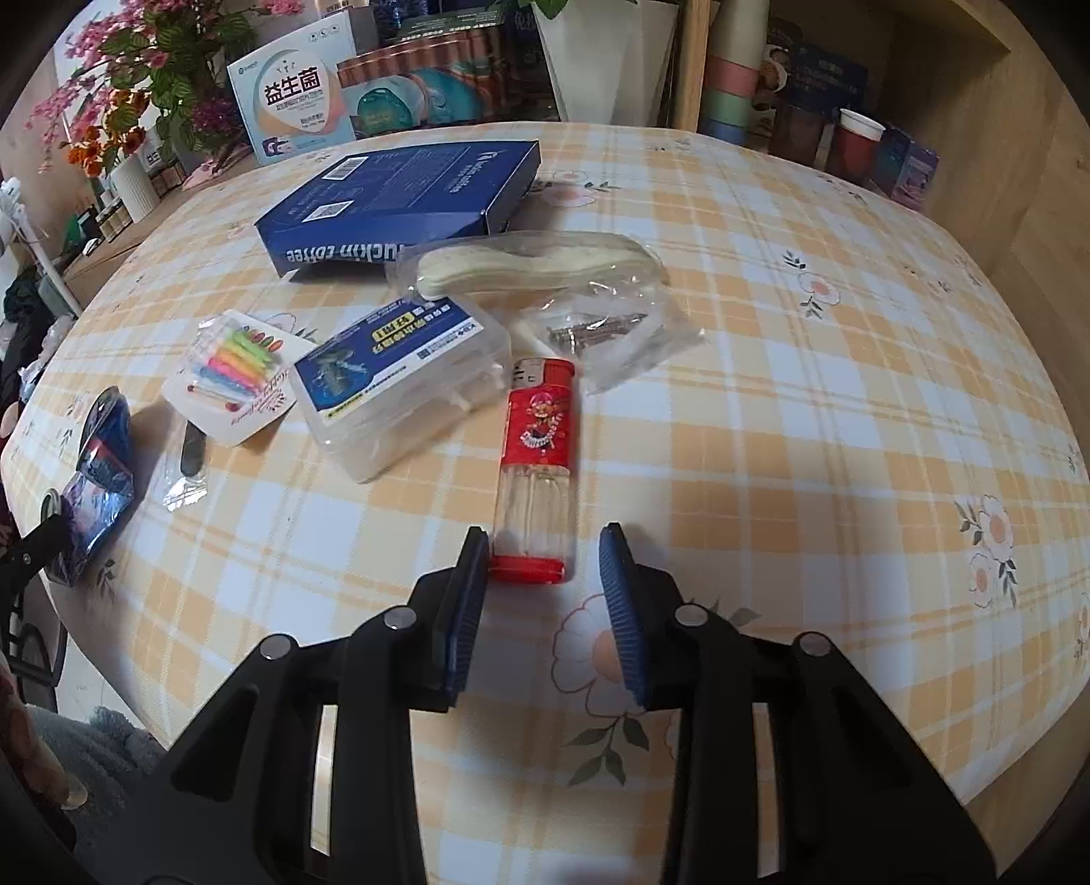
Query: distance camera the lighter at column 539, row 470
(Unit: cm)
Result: In camera coordinates, the lighter at column 539, row 470 has a depth of 13.8 cm.
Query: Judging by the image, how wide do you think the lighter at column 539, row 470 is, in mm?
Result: For the lighter at column 539, row 470, the width is 25 mm.
